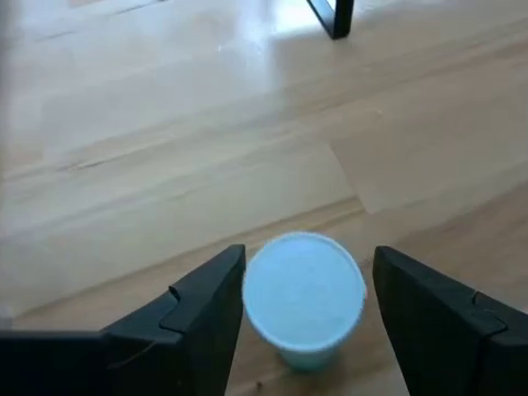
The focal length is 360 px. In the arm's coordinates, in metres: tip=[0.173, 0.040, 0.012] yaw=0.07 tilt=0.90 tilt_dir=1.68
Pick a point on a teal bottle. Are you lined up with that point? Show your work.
Teal bottle: pixel (304, 296)
Where the gripper would land, going straight down: (315, 291)
Error right in the picture ≈ -0.004 m
Error up in the picture ≈ -0.020 m
Picture right, in the arm's axes = (cos(yaw), sin(yaw)) = (cos(0.07), sin(0.07)) = (0.998, 0.070)
Picture up, in the arm's axes = (-sin(yaw), cos(yaw)) = (-0.070, 0.998)
Move = error right · picture right + error up · picture up = -0.004 · (0.998, 0.070) + (-0.020) · (-0.070, 0.998) = (-0.003, -0.020) m
Goal = tip + move = (0.173, 0.040) + (-0.003, -0.020) = (0.170, 0.020) m
Distance to move = √((-0.003)² + (-0.020)²) = 0.02022 m
Lined up (within 0.02 m)? 0.02022 ≥ 0.02, so no
